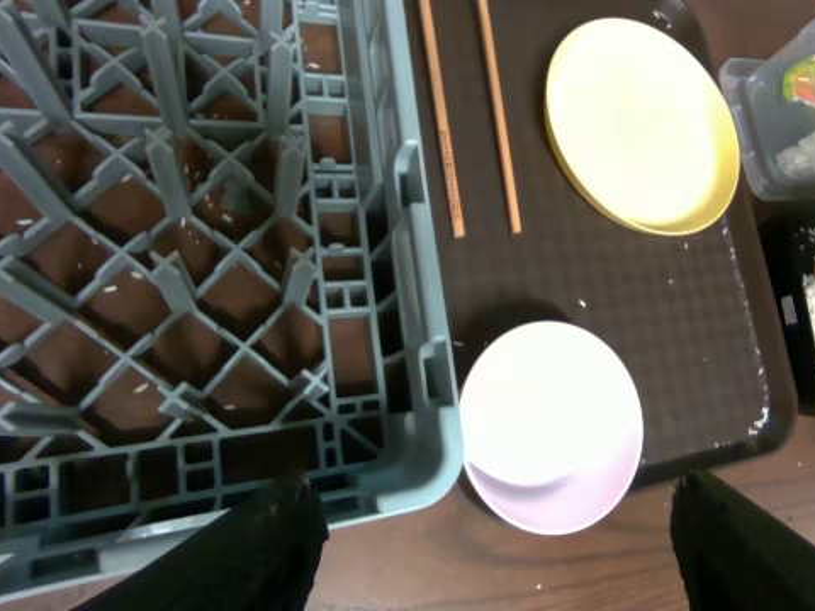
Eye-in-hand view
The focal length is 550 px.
Is the yellow plate small enough across to fit a 31 centimeters opening? (Y/N) Answer: Y
How far into the scene is the yellow plate, counting from the camera, in cm? Answer: Estimated at 44.5 centimeters.
